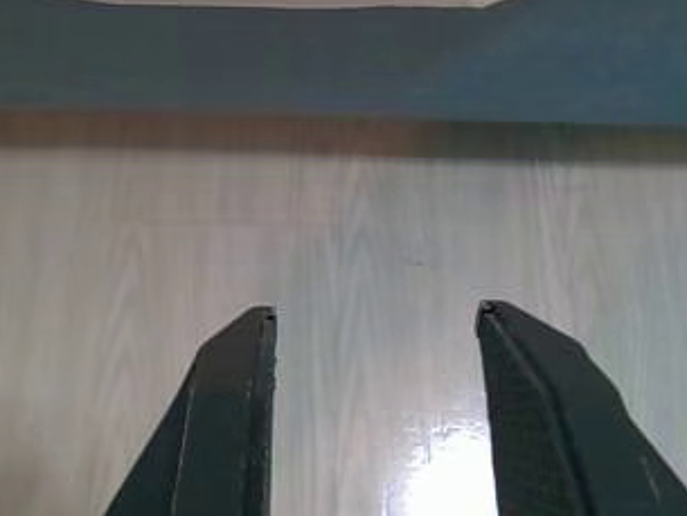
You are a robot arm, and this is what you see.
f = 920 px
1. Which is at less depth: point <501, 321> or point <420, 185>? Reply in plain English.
Point <501, 321> is nearer the lens.
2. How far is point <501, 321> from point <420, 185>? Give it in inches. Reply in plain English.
25.6 inches or so.
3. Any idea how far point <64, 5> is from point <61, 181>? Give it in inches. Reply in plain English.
The distance is about 10.8 inches.
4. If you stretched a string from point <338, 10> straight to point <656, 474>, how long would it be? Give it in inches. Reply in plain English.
They're about 17.6 inches apart.
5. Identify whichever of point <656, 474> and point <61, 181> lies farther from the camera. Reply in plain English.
Point <61, 181>, it's more distant.
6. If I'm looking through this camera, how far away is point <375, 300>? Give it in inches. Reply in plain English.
Its depth is about 28.5 inches.
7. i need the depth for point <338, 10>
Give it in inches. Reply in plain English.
Its depth is about 19.7 inches.
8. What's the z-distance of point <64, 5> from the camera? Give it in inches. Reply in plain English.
I'd estimate 19.5 inches.
